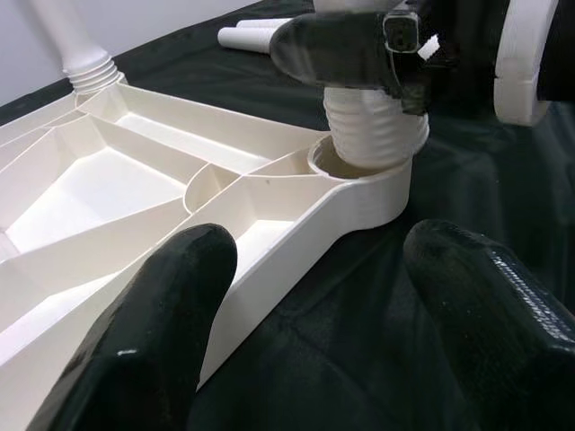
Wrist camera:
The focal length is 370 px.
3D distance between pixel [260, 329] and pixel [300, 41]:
0.118 metres.
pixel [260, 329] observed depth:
0.159 metres.
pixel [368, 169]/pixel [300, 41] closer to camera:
Pixel [300, 41].
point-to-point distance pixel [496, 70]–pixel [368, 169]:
0.084 metres.
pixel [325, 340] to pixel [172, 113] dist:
0.263 metres.
